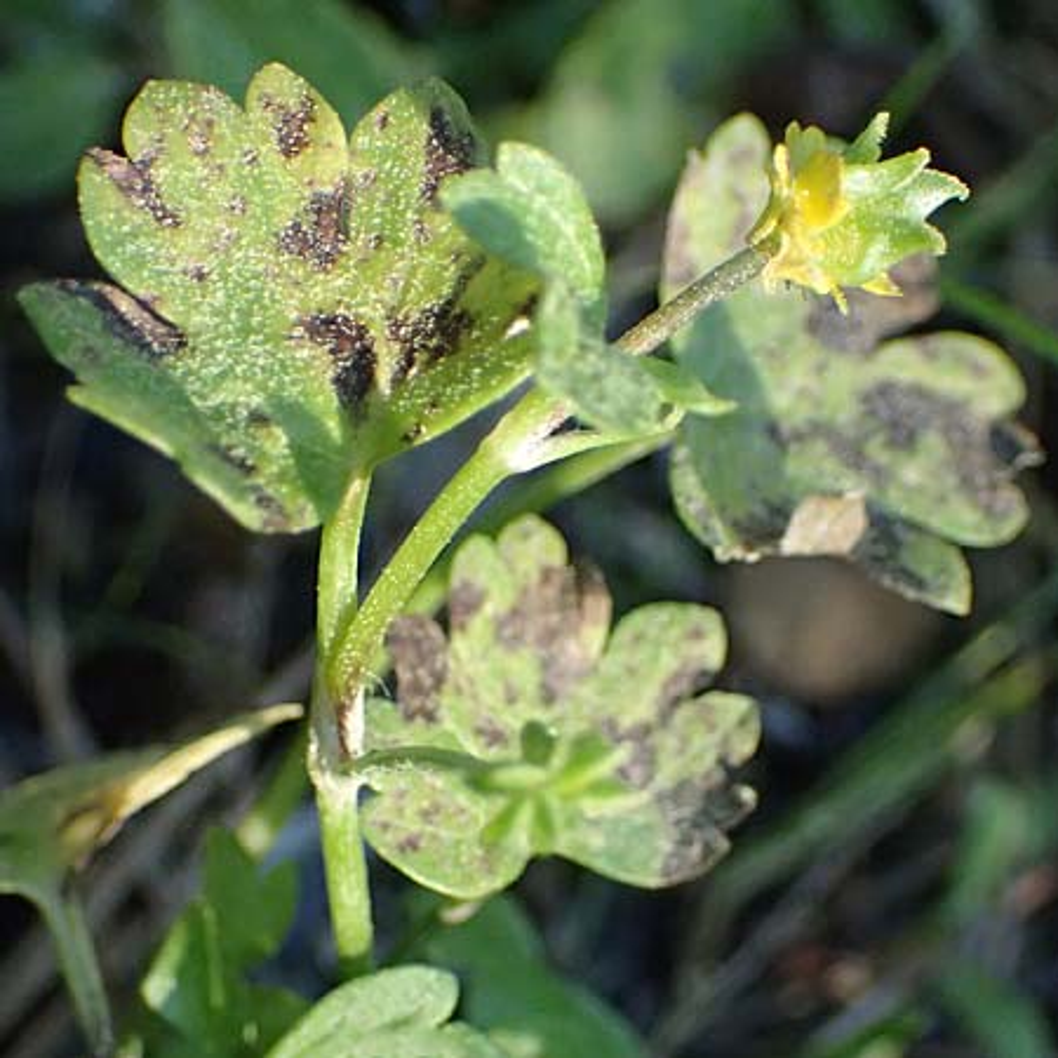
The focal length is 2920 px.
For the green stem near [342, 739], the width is 0.2 centimeters.
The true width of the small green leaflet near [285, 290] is 1.8 centimeters.
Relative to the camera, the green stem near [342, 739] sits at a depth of 10.4 centimeters.
